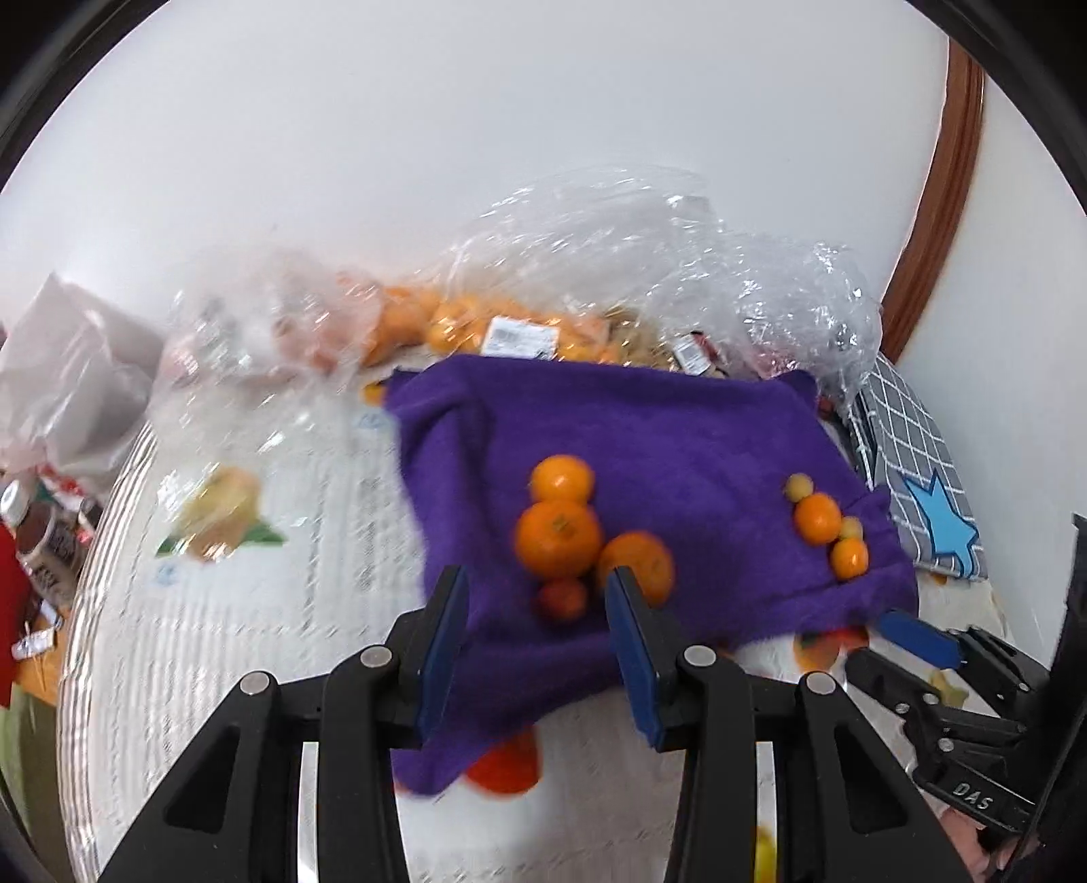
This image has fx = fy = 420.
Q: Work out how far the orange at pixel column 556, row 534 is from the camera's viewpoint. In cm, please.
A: 19.3 cm
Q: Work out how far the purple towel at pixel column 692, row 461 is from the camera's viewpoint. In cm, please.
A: 30.0 cm
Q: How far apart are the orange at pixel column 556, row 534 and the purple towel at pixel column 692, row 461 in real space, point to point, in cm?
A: 15.6 cm
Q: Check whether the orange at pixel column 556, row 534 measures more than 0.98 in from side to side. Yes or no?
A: Yes
